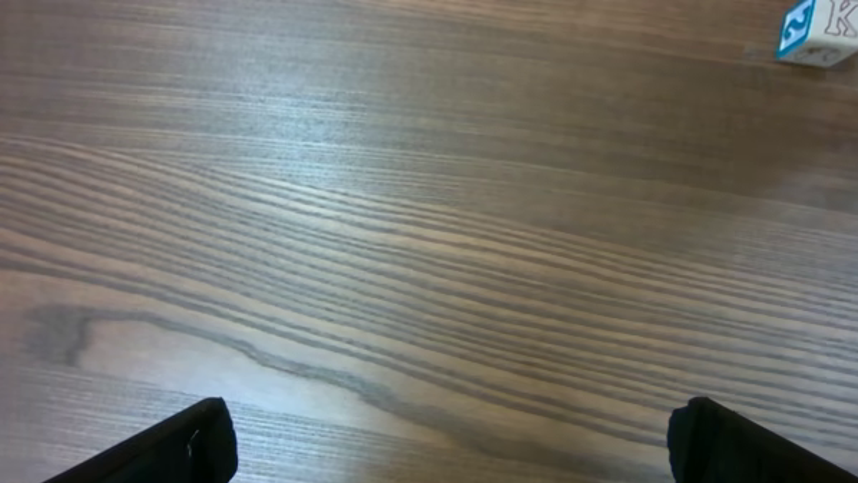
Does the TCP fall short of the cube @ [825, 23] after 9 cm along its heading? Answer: yes
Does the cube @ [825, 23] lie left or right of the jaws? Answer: right
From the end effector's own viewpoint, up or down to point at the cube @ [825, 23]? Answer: up
